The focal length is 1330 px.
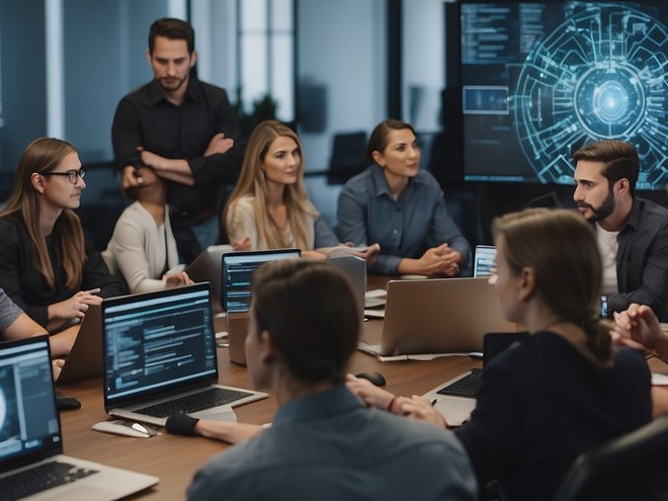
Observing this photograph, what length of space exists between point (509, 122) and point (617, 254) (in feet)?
8.21

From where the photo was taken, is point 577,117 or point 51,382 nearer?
point 51,382

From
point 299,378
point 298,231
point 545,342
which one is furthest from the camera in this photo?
point 298,231

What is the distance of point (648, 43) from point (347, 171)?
385cm

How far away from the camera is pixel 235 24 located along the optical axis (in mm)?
9785

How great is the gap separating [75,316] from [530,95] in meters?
3.70

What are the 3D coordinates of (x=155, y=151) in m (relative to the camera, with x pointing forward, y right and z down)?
(6.14, -0.83, -0.46)

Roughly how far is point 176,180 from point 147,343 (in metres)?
2.63

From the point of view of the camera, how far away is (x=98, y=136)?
8.77 meters

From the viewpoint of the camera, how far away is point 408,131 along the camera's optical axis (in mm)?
6036

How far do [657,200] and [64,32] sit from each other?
3.87 m

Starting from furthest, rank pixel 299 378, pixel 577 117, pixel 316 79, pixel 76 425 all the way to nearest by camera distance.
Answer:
pixel 316 79
pixel 577 117
pixel 76 425
pixel 299 378

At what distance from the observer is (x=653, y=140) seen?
23.3 ft

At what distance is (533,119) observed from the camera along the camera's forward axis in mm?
7362

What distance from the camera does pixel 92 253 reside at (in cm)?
497

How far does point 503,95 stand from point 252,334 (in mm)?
5341

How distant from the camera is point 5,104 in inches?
320

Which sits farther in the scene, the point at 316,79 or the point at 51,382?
the point at 316,79

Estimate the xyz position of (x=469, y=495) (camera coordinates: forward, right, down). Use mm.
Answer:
(2209, 221, 402)

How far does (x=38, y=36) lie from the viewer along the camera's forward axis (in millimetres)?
8325

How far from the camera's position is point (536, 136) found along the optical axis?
289 inches

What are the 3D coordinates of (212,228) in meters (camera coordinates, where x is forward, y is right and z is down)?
(6.29, -0.58, -0.11)

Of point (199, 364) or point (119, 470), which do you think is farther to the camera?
point (199, 364)
